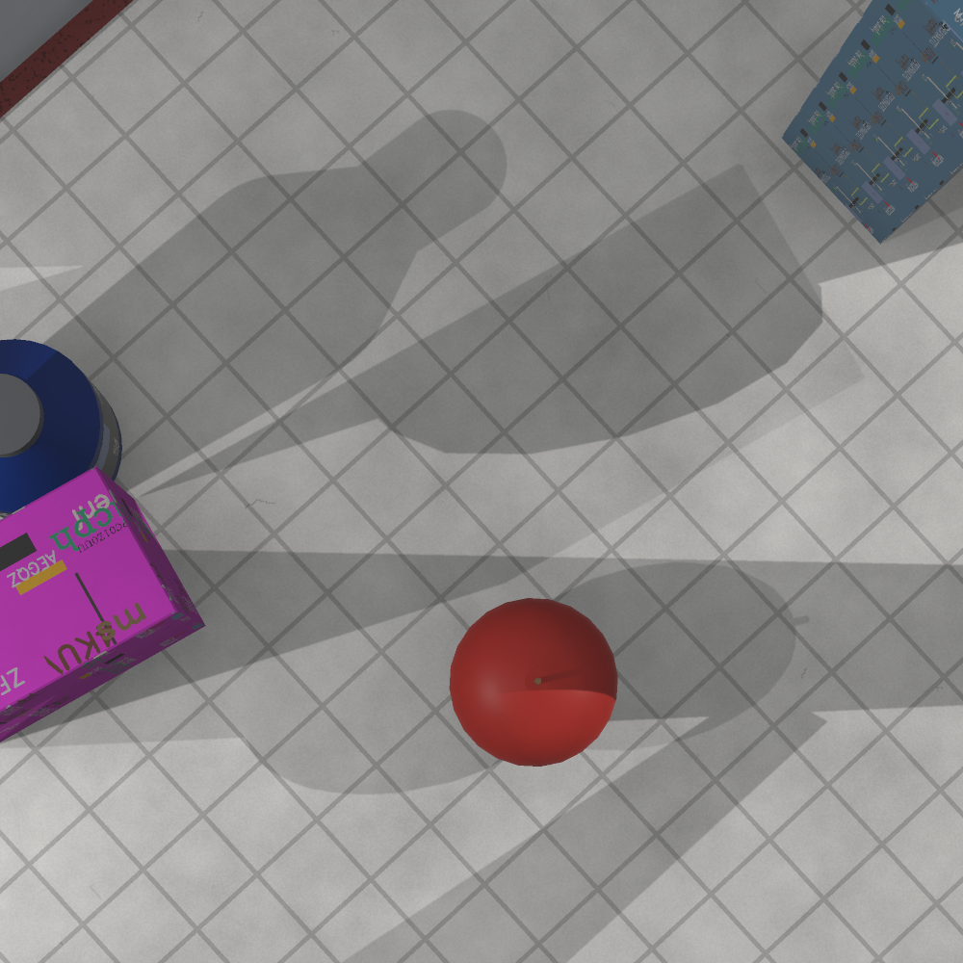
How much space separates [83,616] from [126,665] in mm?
138

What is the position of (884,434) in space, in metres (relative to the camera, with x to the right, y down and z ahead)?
(0.168, -0.019, 1.300)

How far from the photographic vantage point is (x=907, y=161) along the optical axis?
1175mm

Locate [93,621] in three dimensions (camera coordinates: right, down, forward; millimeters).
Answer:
(-139, 50, 1118)

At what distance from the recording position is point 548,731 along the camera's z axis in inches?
48.41

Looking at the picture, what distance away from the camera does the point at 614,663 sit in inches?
49.33

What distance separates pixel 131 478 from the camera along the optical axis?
1290 mm

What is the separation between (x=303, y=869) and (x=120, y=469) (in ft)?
0.595

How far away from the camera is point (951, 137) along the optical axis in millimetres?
1104

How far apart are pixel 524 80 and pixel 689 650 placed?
248 millimetres

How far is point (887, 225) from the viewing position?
1.273m

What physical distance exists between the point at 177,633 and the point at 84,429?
0.098 m

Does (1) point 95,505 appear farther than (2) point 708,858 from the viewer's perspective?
No

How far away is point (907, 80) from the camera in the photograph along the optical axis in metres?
1.096

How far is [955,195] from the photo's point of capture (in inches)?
51.54

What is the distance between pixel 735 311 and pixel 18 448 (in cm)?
32.2

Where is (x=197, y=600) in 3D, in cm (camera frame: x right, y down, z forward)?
(-11.7, 4.9, 128.7)

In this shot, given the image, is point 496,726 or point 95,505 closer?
point 95,505

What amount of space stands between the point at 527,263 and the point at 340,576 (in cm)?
15.2

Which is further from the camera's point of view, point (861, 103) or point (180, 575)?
point (180, 575)

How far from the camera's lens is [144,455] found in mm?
1291
